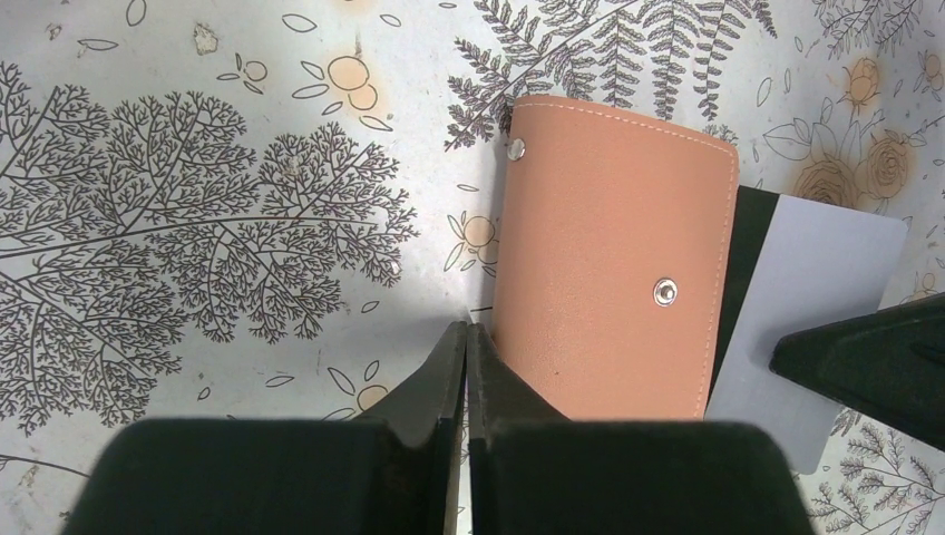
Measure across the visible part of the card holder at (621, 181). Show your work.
True size: about 7.5 cm
Opposite edges: (500, 249), (724, 279)
Apparent size = sqrt((724 - 500)^2 + (279 - 249)^2) = 226 px
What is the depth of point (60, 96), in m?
0.116
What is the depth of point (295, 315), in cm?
13.7
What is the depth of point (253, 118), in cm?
12.9
